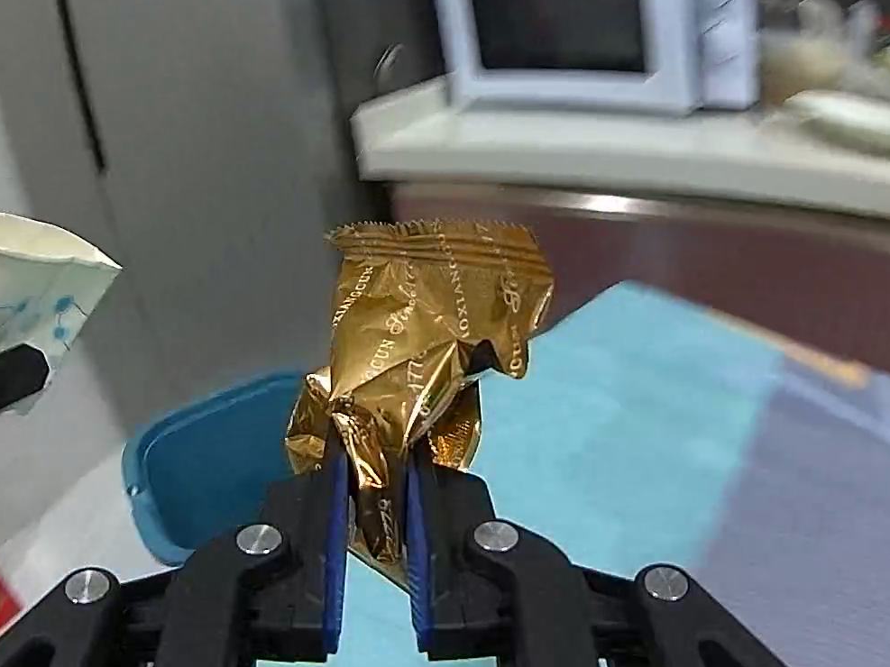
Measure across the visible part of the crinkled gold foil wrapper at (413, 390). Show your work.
Physical size ≈ 7.9 cm
Opposite edges: (375, 566), (450, 222)
Size in the image = √((450 - 375)² + (566 - 222)²) = 352 px
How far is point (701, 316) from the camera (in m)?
0.375
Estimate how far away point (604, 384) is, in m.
0.336
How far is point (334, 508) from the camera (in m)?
0.085
